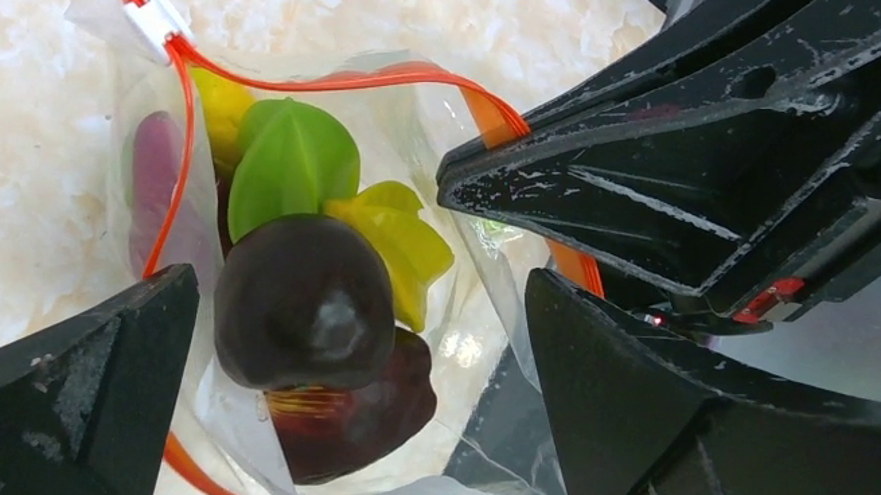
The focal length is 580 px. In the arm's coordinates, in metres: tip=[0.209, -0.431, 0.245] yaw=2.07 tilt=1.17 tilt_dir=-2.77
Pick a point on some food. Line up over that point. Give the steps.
Food: at (305, 301)
Spot straight below the gripper: (328, 298)
Gap right in the picture ≈ -0.006 m
Gap up in the picture ≈ -0.001 m
Picture right, in the arm's axes = (cos(yaw), sin(yaw)) = (cos(2.07), sin(2.07)) = (-0.479, 0.878)
Picture up, in the arm's axes = (-sin(yaw), cos(yaw)) = (-0.878, -0.479)
Move = gap right * picture right + gap up * picture up = -0.006 * (-0.479, 0.878) + (-0.001) * (-0.878, -0.479) = (0.004, -0.005) m
Goal = tip + move = (0.209, -0.431) + (0.004, -0.005) = (0.213, -0.436) m
Distance to move = sqrt(0.004^2 + (-0.005)^2) = 0.006 m
Lined up before the move (within 0.02 m)? 0.006 < 0.02, so yes
